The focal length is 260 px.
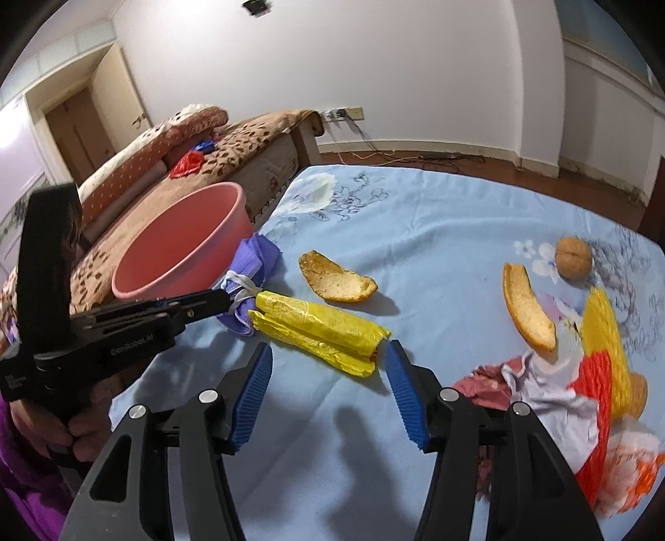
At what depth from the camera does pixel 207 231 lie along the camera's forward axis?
39.7cm

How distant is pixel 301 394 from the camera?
0.510ft

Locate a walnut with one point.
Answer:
(574, 256)

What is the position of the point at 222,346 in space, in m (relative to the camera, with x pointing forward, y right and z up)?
(0.192, -0.089, -0.052)

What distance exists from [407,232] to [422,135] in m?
1.502

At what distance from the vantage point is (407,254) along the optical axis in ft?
0.695

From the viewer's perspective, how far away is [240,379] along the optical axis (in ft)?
0.283

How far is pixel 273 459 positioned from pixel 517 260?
0.787 ft

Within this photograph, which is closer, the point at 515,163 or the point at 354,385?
the point at 354,385

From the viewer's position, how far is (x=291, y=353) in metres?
0.178

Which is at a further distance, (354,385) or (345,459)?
(354,385)

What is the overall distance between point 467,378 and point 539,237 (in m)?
0.165

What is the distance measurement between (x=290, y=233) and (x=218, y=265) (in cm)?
8.3

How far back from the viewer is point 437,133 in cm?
128.6

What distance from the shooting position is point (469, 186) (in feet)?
0.776

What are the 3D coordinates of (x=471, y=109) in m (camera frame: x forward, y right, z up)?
(1.067, 0.822, 1.010)

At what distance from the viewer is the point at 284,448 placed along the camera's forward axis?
0.133 metres
